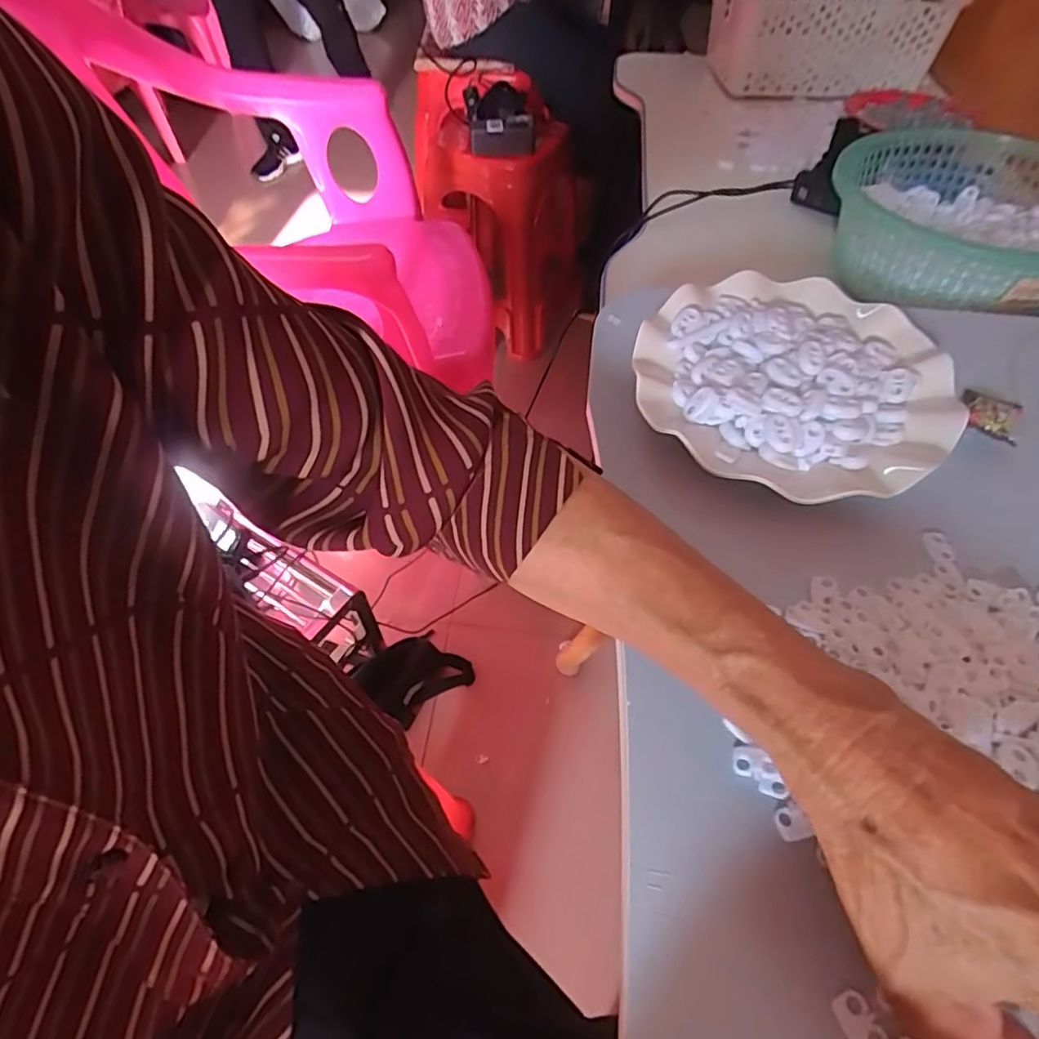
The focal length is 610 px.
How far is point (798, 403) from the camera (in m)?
0.35
